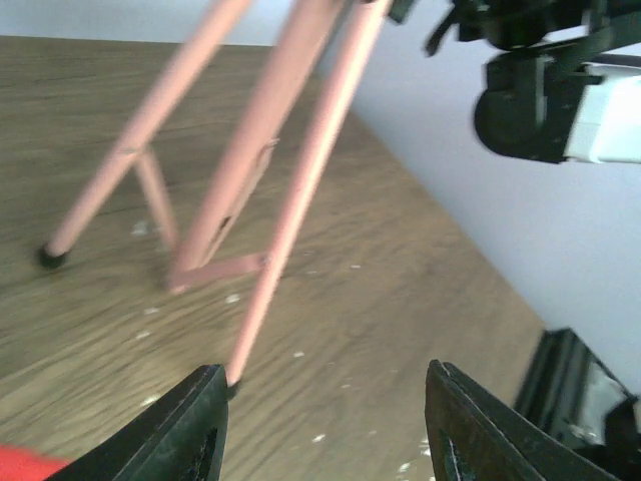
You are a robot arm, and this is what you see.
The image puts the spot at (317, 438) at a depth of 350 millimeters.
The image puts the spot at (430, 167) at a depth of 753 millimeters.
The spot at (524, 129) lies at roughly 260 millimeters from the camera.
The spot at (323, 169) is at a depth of 594 millimeters.
